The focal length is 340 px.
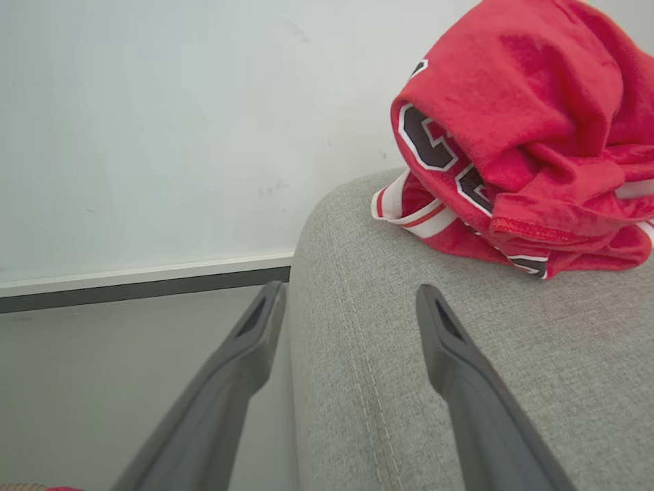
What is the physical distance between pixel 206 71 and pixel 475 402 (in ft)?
1.674

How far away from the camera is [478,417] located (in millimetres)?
61

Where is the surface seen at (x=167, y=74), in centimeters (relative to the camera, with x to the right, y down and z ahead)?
(-20.6, -22.0, 45.9)

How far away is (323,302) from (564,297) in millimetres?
137

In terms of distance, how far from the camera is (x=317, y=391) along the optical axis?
0.608 ft

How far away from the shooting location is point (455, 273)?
7.14 inches

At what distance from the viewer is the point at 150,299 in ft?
2.163

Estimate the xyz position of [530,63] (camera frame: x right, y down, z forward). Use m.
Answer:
(0.092, -0.082, 0.147)

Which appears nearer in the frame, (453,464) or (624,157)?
(453,464)

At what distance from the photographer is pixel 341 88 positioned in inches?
19.35

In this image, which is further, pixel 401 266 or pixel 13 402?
pixel 13 402

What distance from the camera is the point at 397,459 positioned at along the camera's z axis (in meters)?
0.126

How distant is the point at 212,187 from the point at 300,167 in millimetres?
143

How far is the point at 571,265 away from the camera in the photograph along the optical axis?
161 mm

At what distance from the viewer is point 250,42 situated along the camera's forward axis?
0.449m

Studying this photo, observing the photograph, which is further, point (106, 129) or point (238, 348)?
point (106, 129)

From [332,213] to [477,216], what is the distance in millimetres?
138
